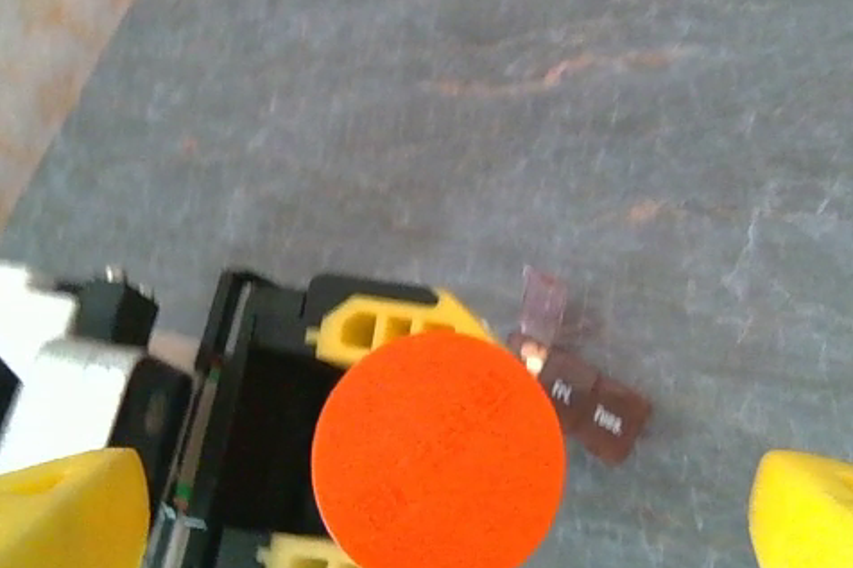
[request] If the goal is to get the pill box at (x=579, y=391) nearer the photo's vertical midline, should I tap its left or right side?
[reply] Right
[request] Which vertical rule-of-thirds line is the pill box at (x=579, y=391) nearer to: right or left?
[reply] Right
